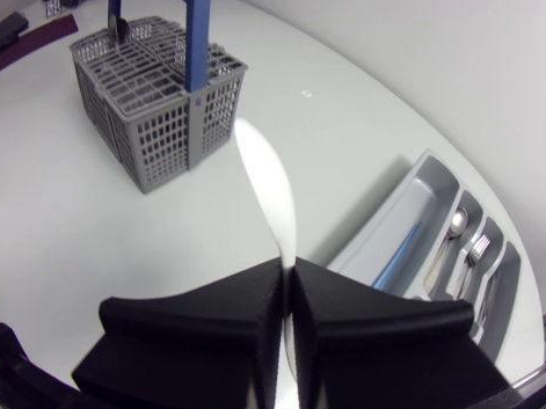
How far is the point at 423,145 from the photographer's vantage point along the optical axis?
0.485 m

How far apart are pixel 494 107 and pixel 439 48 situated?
188 millimetres

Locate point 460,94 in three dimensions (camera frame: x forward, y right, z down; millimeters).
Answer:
(462, 437, -256)

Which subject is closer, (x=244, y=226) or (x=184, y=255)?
(x=184, y=255)

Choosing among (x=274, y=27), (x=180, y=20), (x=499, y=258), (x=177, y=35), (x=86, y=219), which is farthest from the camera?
(x=274, y=27)

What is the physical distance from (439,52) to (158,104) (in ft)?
1.971

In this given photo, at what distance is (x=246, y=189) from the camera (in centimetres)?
32.2

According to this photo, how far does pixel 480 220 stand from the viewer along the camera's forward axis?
0.328 metres

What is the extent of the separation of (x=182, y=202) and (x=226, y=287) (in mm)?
248

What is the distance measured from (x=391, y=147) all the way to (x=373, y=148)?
0.046 meters

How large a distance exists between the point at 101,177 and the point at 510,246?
64.0cm

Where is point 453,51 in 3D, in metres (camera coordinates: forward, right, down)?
(0.416, 0.405, -0.345)

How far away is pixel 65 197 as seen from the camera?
25.1 cm

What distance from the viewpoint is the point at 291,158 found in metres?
0.367

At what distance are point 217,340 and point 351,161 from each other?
389 millimetres

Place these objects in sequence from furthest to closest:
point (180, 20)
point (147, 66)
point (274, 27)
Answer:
1. point (274, 27)
2. point (180, 20)
3. point (147, 66)

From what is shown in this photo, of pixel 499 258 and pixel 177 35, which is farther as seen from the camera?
pixel 499 258

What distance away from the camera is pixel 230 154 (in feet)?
1.131

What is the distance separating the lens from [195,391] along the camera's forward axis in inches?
1.28

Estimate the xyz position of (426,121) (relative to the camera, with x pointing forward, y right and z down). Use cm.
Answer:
(55.1, 37.7, -20.5)

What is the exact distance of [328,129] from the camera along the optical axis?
423 mm

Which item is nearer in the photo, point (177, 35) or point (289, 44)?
point (177, 35)

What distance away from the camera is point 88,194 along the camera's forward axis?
26.3 centimetres
